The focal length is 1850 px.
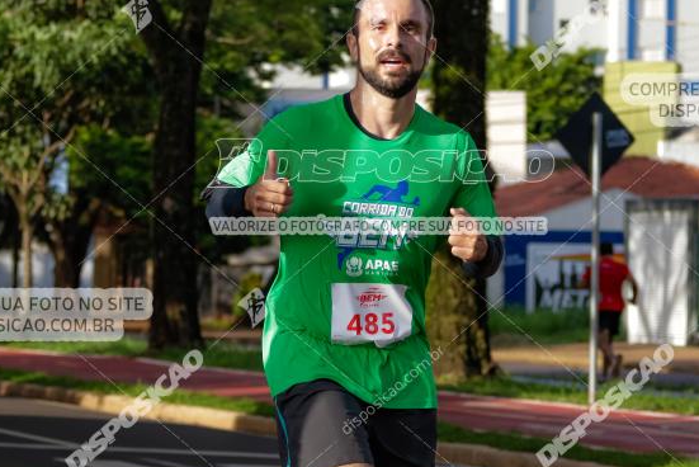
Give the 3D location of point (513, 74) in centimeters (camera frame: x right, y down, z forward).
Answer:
(639, -622, 7211)

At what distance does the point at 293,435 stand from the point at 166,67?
863 inches

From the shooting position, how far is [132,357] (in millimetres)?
28165

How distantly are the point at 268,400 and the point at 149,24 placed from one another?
8479mm

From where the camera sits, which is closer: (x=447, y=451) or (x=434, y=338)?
(x=447, y=451)

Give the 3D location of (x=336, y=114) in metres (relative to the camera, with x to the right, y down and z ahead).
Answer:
(-0.04, -0.36, 5.57)

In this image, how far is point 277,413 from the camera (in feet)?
18.0

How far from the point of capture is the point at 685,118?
1995cm

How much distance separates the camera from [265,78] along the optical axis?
5017 centimetres

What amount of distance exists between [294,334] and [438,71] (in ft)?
52.9

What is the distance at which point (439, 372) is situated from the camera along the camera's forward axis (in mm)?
22264

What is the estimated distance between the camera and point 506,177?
18083mm

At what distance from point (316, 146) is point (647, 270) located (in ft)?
99.9

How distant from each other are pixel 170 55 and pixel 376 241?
21680 millimetres

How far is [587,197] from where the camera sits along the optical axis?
53078 mm

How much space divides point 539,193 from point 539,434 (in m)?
40.3

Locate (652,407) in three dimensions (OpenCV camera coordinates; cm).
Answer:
(314, 181, 1914)

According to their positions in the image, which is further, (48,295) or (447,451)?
(48,295)

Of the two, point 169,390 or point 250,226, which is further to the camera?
point 169,390

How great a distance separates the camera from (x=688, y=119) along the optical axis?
2001 centimetres

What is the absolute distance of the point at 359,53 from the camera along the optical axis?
5547 millimetres

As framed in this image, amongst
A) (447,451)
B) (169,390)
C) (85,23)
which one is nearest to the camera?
(447,451)

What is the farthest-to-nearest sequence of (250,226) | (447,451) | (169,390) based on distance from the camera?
(169,390), (447,451), (250,226)
